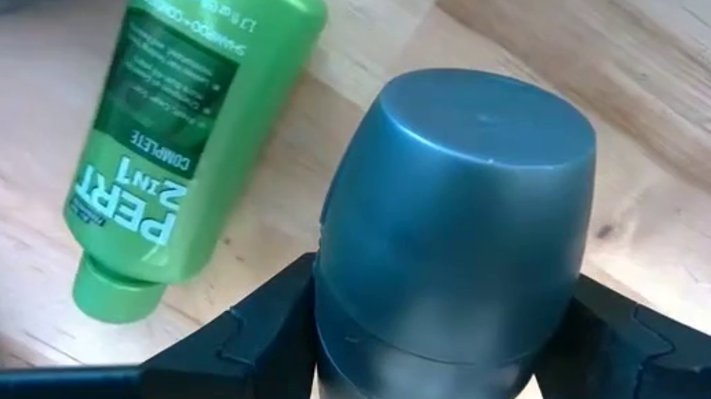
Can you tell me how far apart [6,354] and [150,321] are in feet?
0.194

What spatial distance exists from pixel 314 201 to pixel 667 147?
0.095 meters

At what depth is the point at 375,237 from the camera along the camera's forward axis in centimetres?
6.9

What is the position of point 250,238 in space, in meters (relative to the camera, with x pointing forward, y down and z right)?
(0.135, 0.012, -0.031)

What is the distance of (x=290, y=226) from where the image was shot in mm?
132

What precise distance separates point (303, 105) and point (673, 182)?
0.100 metres

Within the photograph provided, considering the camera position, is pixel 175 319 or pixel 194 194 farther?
pixel 175 319

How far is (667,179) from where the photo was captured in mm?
113

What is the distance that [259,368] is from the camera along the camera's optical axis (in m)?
0.063

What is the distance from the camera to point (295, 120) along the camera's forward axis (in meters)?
0.120

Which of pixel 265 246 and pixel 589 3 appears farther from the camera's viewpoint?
pixel 265 246

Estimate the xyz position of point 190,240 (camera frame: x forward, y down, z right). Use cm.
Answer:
(10.9, 1.0, -3.9)

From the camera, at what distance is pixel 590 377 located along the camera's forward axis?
0.070 meters

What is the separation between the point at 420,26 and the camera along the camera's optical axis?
0.354 ft

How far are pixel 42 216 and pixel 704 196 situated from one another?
190 millimetres

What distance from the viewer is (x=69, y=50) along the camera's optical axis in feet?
0.398

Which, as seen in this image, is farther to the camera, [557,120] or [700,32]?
[700,32]

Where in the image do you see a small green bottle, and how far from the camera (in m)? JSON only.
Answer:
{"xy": [196, 120], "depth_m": 0.094}
